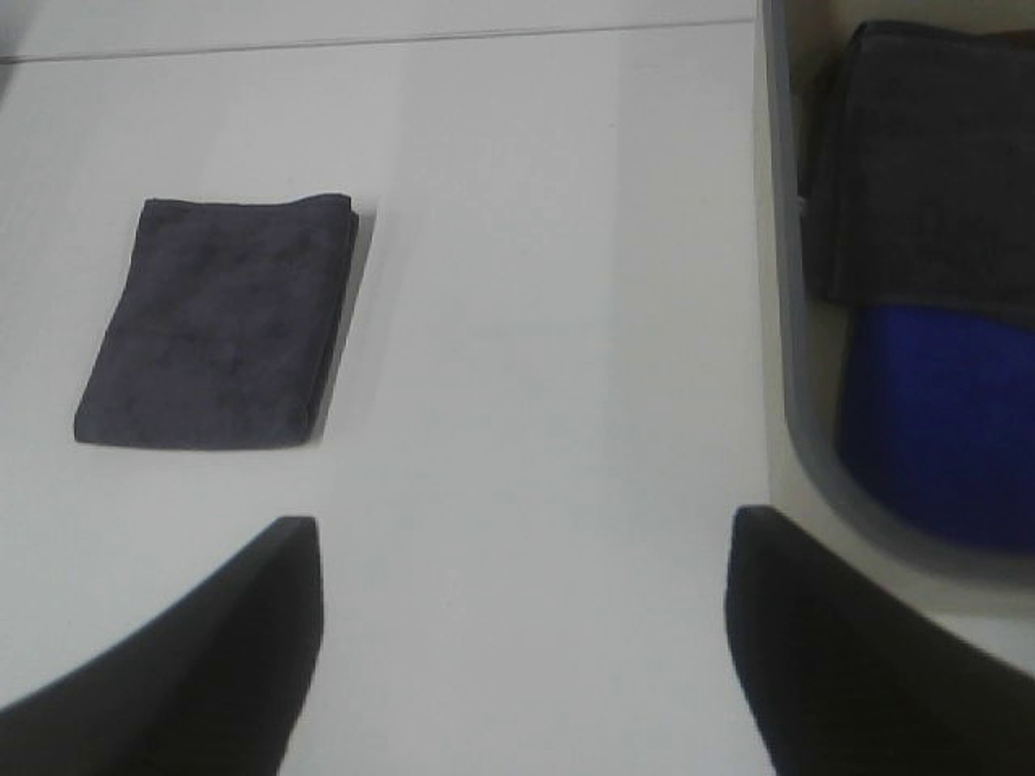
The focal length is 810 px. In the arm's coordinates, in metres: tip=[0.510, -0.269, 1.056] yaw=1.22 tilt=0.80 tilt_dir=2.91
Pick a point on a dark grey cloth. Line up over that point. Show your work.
Dark grey cloth: pixel (922, 162)
Spot straight below the gripper: (579, 685)
Error right in the image ≈ 0.204 m
Error up in the image ≈ 0.271 m
Image right, in the arm's axes = (cos(yaw), sin(yaw)) = (cos(1.22), sin(1.22)) = (0.344, 0.939)
Image up, in the arm's axes = (-sin(yaw), cos(yaw)) = (-0.939, 0.344)
Move = error right · image right + error up · image up = 0.204 · (0.344, 0.939) + 0.271 · (-0.939, 0.344) = (-0.184, 0.285) m
Target = tip + move = (0.510, -0.269) + (-0.184, 0.285) = (0.326, 0.016) m
Length of the move = √((-0.184)² + 0.285²) = 0.339 m
Already lined up (within 0.02 m)? 0.339 ≥ 0.02, so no
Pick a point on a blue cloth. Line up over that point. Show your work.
Blue cloth: pixel (938, 406)
Spot straight below the gripper: (579, 685)
Error right in the image ≈ 0.186 m
Error up in the image ≈ 0.127 m
Image right, in the arm's axes = (cos(yaw), sin(yaw)) = (cos(1.22), sin(1.22)) = (0.344, 0.939)
Image up, in the arm's axes = (-sin(yaw), cos(yaw)) = (-0.939, 0.344)
Move = error right · image right + error up · image up = 0.186 · (0.344, 0.939) + 0.127 · (-0.939, 0.344) = (-0.055, 0.218) m
Target = tip + move = (0.510, -0.269) + (-0.055, 0.218) = (0.455, -0.051) m
Length of the move = √((-0.055)² + 0.218²) = 0.225 m
Already lined up (within 0.02 m)? 0.225 ≥ 0.02, so no
